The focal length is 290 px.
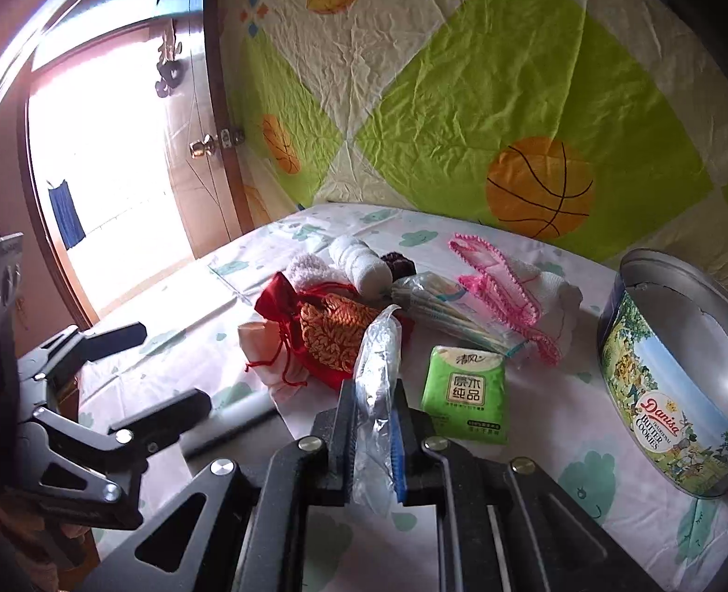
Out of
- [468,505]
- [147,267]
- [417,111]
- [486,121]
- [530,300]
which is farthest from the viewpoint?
[147,267]

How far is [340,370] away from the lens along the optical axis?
0.183 metres

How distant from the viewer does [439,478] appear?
6.2cm

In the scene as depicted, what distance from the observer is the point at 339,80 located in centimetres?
38.4

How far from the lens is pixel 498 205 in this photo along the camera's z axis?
13.92 inches

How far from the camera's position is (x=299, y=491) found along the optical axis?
0.176 feet

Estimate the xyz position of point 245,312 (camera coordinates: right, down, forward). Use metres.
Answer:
(-0.129, 0.017, 0.291)

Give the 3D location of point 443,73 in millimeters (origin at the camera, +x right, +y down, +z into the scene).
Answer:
(100, -292, 279)

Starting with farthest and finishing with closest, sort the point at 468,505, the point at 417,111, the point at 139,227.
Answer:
the point at 139,227
the point at 417,111
the point at 468,505

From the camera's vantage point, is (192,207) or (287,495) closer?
(287,495)

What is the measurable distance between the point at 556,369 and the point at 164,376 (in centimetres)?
34.6

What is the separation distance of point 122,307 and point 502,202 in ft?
2.026

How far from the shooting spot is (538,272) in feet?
0.697

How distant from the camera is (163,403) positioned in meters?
0.097

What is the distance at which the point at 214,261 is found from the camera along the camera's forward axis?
0.429m

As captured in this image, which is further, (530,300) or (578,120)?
(578,120)

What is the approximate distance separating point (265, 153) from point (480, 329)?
0.731 m

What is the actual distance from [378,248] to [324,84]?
0.327 m

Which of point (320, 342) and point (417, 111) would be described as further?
point (417, 111)

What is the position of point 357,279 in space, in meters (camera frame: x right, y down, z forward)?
(-0.005, -0.013, 0.231)

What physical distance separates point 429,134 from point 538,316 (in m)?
0.298

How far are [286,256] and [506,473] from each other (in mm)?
387

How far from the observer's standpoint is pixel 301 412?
7.13 inches
